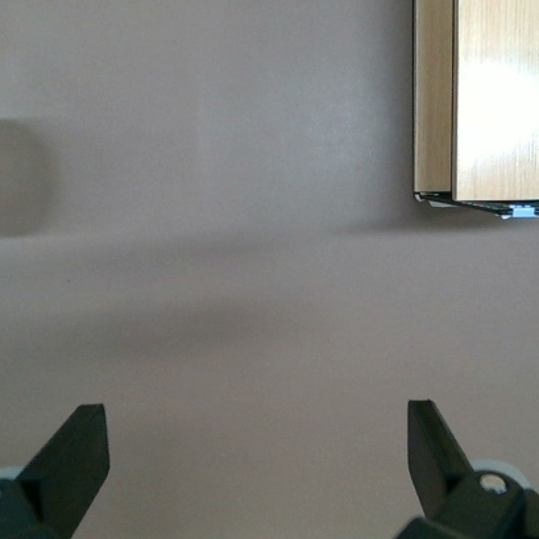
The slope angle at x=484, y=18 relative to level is 0°.
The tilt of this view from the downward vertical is 11°.
